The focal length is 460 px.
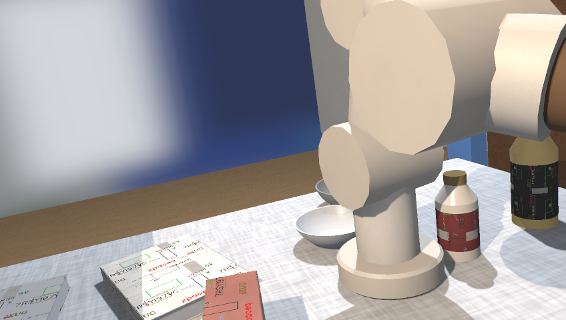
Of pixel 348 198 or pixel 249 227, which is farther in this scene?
pixel 249 227

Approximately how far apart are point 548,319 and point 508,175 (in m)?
0.498

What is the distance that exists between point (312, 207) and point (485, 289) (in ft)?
1.355

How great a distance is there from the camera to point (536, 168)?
67.0 centimetres

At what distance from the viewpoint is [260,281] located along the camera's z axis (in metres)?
0.662

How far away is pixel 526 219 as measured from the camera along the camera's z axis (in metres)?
0.698

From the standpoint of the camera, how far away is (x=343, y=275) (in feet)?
1.988

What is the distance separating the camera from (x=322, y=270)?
66.8 centimetres

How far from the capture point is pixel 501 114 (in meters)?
0.298

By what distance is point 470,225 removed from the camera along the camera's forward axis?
2.035 feet

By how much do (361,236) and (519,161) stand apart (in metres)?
0.279

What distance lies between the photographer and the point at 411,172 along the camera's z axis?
1.814 feet

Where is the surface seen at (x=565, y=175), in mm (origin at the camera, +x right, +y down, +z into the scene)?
(706, 39, 1155)

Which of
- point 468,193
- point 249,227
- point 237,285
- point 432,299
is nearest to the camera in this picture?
point 237,285

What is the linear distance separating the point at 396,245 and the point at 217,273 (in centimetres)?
25.2

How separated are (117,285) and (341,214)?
377 millimetres

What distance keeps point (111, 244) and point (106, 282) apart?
0.180m

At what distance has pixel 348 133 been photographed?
1.759ft

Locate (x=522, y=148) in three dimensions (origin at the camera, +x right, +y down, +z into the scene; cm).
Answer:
(35.2, -1.7, 67.8)

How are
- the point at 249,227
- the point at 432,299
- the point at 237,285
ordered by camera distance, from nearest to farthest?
the point at 237,285 → the point at 432,299 → the point at 249,227

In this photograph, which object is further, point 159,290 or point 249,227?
point 249,227

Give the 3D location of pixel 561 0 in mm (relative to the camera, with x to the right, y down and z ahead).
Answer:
(641, -368, 1065)
